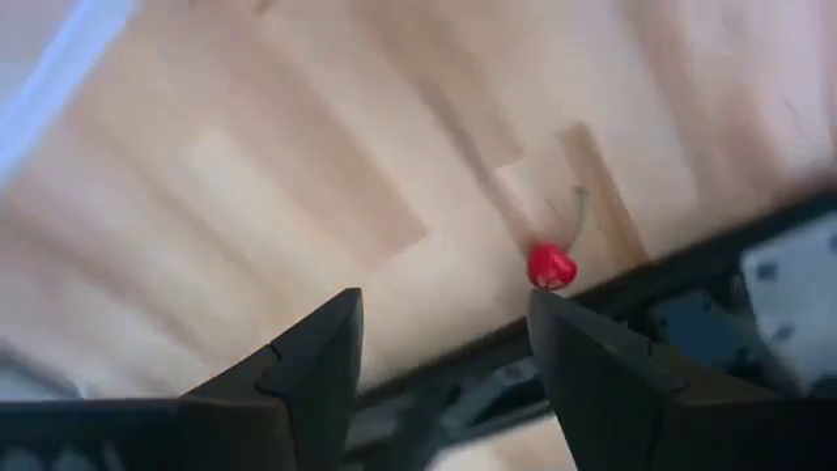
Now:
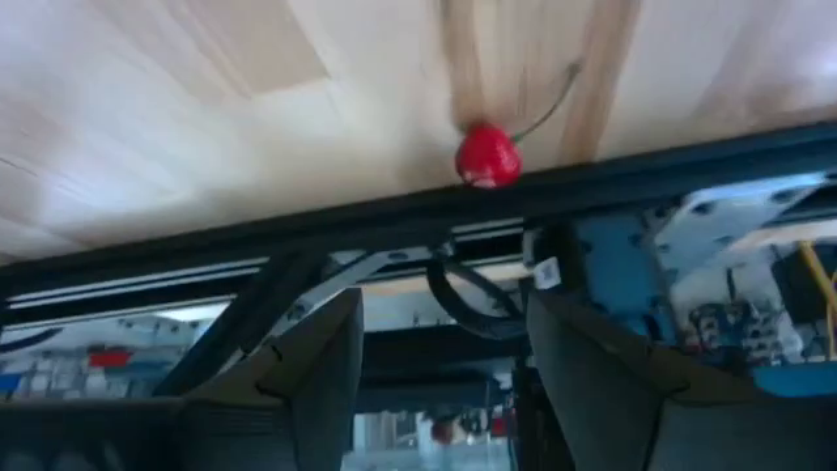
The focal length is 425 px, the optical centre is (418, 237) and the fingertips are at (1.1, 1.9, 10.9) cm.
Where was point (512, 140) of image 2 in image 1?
[564, 249]
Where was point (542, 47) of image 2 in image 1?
[549, 182]
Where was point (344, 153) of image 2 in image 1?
[454, 289]
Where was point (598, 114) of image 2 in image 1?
[624, 221]
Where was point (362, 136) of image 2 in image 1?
[464, 274]
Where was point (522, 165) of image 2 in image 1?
[578, 266]
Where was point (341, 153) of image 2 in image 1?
[452, 289]
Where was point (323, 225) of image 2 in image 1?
[453, 358]
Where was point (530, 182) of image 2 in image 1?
[601, 289]
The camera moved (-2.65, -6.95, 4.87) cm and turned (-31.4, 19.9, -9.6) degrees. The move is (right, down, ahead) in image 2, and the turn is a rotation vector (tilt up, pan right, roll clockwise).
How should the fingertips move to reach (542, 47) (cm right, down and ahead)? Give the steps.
Same point in image 1: (549, 182)
Lens distortion: small
With the camera's turn undone = (549, 182) rotated by (31.4, -19.9, 9.6) degrees = (438, -76)
Disparity in y = -76 − 47 = -123 px
Pixels from centre = -76 − 237 = -313 px
Depth = (focal length × move down − pixels from centre × move ahead) ÷ disparity = (425 × (-6.95) − (-313) × 4.87) ÷ (-123) = (-2953.75 − (-1524.31)) ÷ (-123) = -1429.44 ÷ (-123) = 11.6 cm
Right of the camera = (x − centre x) × depth ÷ focal length = (542 − 418) × 11.6 ÷ 425 = 3.4 cm
Down from the camera = (y − centre y) × depth ÷ focal length = (47 − 237) × 11.6 ÷ 425 = -5.2 cm
From the fingertips = (right, down, depth) − fingertips = (3.4, -5.2, 11.6) − (1.1, 1.9, 10.9) = (2.3, -7.1, 0.7) cm
Is that point where the fingertips would close? no
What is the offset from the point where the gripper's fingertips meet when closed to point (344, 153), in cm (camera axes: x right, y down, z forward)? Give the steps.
Same point in image 1: (454, 289)
Lens distortion: small
With the camera's turn undone = (454, 289) rotated by (31.4, -19.9, 9.6) degrees = (308, 32)
Disparity in y = 32 − 153 = -121 px
Pixels from centre = 32 − 237 = -205 px
Depth = (focal length × move down − pixels from centre × move ahead) ÷ disparity = (425 × (-6.95) − (-205) × 4.87) ÷ (-121) = (-2953.75 − (-998.35)) ÷ (-121) = -1955.4 ÷ (-121) = 16.2 cm
Right of the camera = (x − centre x) × depth ÷ focal length = (344 − 418) × 16.2 ÷ 425 = -2.8 cm
Down from the camera = (y − centre y) × depth ÷ focal length = (153 − 237) × 16.2 ÷ 425 = -3.2 cm
From the fingertips = (right, down, depth) − fingertips = (-2.8, -3.2, 16.2) − (1.1, 1.9, 10.9) = (-3.9, -5.1, 5.3) cm
Is that point where the fingertips would close? no
